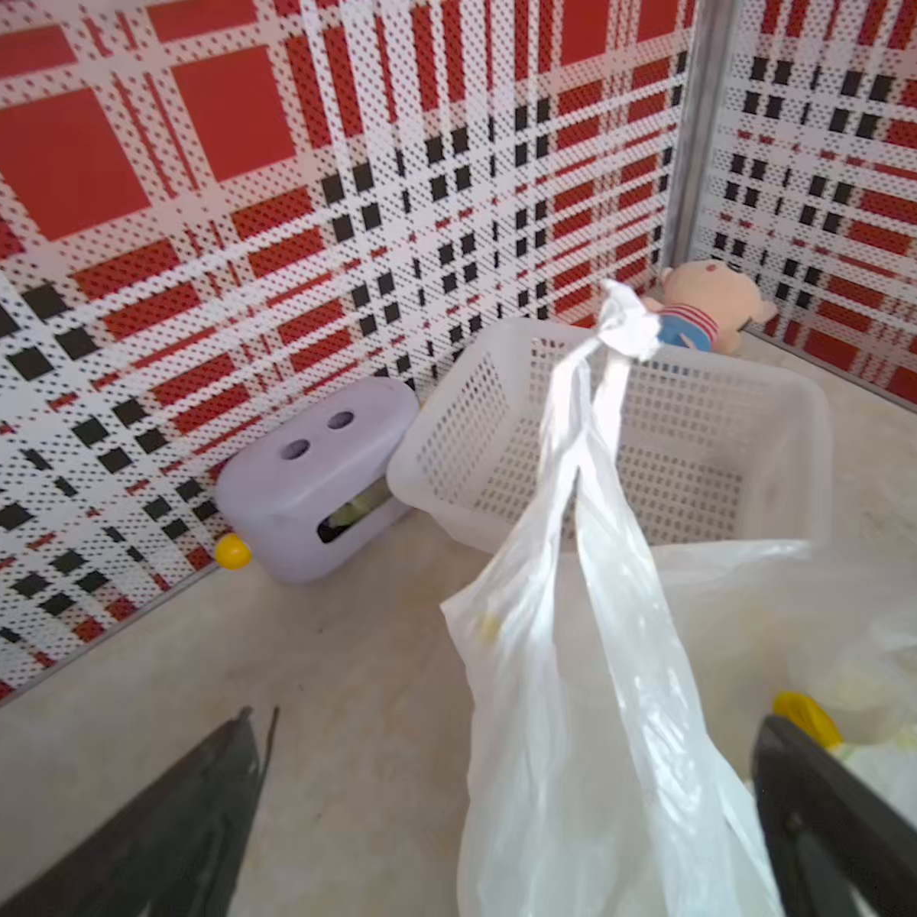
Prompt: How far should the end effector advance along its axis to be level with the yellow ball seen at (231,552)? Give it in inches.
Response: Estimated 12.3 inches.

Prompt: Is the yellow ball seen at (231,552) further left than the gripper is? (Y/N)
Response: Y

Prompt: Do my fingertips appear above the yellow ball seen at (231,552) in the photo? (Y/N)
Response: N.

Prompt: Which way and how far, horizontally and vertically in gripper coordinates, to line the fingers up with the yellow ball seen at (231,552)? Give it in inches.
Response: Move the gripper 9.5 inches to the left and 7.7 inches down.

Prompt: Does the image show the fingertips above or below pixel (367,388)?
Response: In the image, the fingertips are below pixel (367,388).

